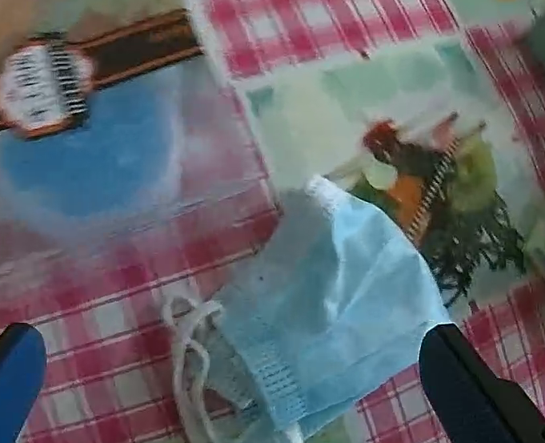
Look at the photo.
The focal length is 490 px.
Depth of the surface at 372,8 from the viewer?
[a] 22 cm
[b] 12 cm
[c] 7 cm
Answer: a
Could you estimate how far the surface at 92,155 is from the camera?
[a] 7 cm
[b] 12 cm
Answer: b
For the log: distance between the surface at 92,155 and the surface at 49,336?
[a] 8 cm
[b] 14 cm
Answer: a
